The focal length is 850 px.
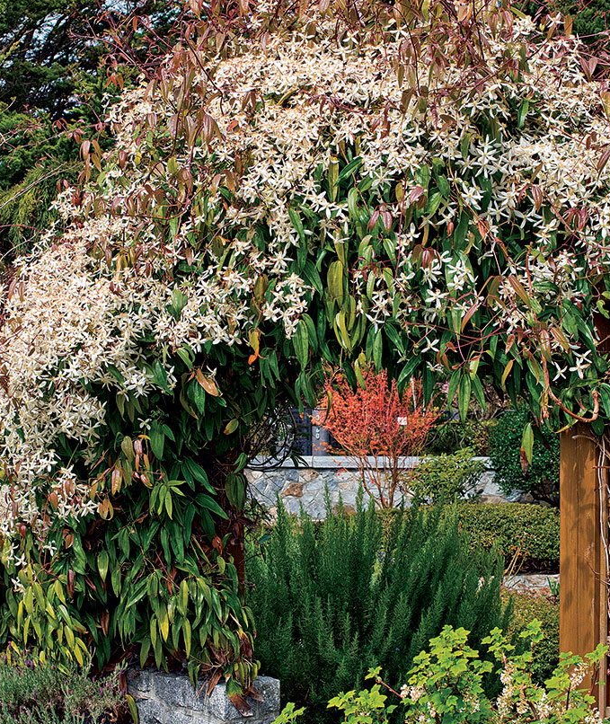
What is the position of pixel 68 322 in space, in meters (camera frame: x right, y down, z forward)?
(-0.83, -0.14, 2.98)

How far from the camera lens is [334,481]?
12.4 metres

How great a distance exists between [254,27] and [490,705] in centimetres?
247

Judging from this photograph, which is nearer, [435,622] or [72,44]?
[435,622]

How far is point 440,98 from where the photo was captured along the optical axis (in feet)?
8.57

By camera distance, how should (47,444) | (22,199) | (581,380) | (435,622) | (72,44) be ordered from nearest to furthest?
(581,380), (47,444), (435,622), (22,199), (72,44)

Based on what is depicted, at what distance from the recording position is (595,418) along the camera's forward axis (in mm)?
2604

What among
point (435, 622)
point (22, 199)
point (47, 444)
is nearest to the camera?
point (47, 444)

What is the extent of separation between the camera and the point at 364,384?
2.66 metres

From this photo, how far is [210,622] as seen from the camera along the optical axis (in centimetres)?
318

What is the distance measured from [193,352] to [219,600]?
0.99 m

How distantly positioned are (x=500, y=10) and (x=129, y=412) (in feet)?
5.95

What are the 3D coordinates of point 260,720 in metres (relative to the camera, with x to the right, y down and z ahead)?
(-0.17, 1.36, 3.21)

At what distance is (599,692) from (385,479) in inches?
264

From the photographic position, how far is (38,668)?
319 centimetres

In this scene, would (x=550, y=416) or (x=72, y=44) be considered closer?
(x=550, y=416)

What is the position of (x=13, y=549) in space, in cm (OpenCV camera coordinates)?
(-115, 74, 332)

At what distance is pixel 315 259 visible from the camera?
283cm

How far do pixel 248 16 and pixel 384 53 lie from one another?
0.66m

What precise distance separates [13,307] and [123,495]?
837mm

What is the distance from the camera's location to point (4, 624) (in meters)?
3.52

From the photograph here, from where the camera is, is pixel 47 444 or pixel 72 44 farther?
pixel 72 44

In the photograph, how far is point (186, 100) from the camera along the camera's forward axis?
3.01m
